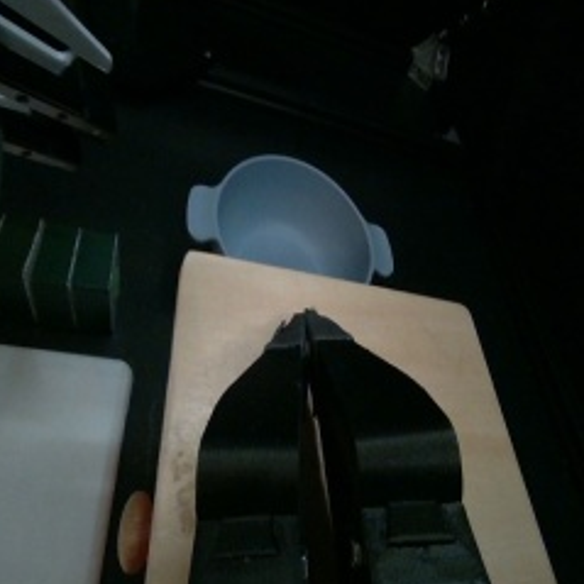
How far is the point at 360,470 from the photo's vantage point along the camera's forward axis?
73 mm

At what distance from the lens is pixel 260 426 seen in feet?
0.26

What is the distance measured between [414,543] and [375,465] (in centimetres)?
1.2

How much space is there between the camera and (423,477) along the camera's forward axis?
72 millimetres

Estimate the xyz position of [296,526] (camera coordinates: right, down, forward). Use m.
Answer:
(0.001, 0.033, 0.071)

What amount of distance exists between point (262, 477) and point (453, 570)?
35 mm

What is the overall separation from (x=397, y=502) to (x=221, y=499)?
0.03 m

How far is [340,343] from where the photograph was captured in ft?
0.36

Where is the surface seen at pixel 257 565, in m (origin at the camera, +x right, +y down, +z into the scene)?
(-0.006, 0.036, 0.067)

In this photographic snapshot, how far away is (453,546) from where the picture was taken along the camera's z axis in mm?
69

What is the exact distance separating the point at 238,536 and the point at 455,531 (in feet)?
0.13

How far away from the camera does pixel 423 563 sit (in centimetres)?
6.7

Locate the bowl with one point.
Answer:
(292, 213)

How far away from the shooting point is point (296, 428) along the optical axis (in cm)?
7.7

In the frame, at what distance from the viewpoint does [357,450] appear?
0.246ft
